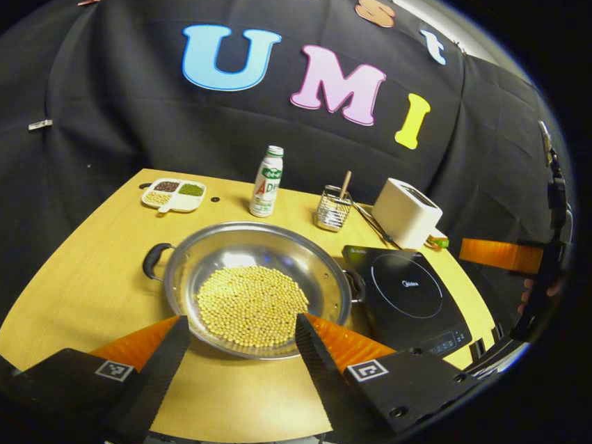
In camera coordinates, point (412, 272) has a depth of 47 cm.
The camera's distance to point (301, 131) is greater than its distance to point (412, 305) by 41 cm.
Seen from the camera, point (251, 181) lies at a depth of 84 cm.
